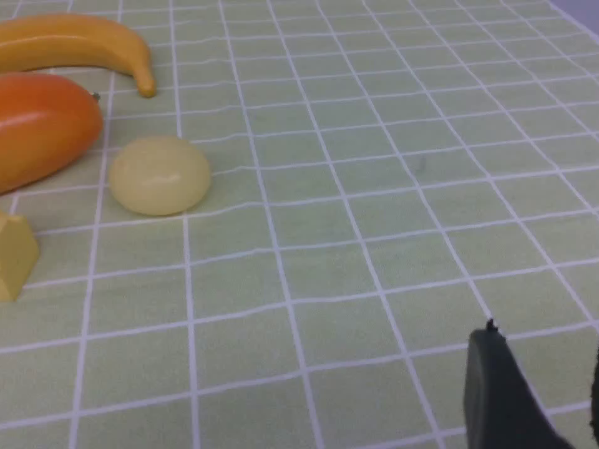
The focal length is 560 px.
From the viewpoint of this shot, is the point at (365,26) under 300 mm away? Reply YES or NO. NO
From the viewpoint of this shot, is the point at (382,345) under 200 mm away? Reply YES or NO. NO
From the viewpoint of this shot, is the point at (35,428) under 370 mm away? Reply YES or NO. YES
